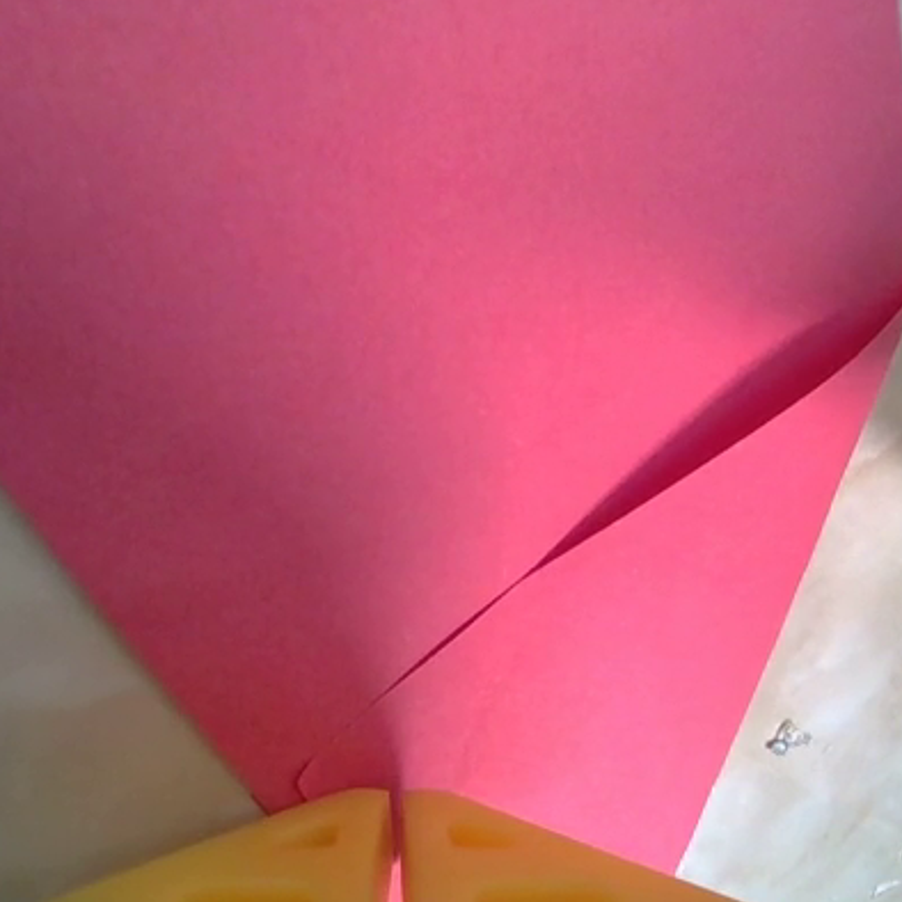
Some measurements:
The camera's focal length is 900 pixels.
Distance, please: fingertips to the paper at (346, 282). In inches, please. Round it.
Estimated at 2 inches.
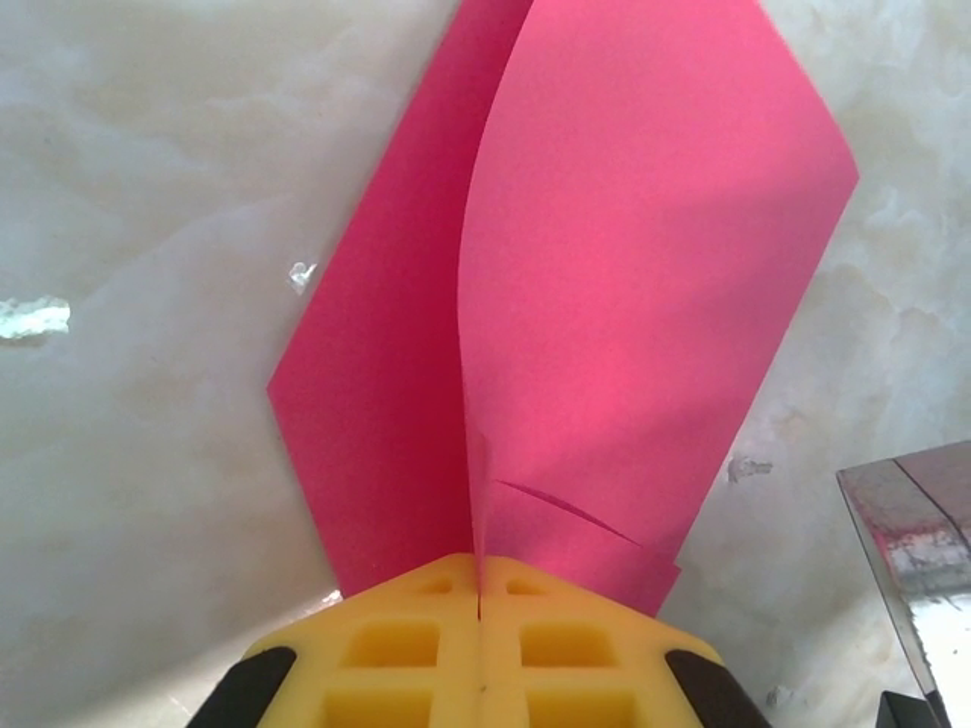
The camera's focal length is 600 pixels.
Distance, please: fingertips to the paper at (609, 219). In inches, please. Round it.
Estimated at 3 inches.
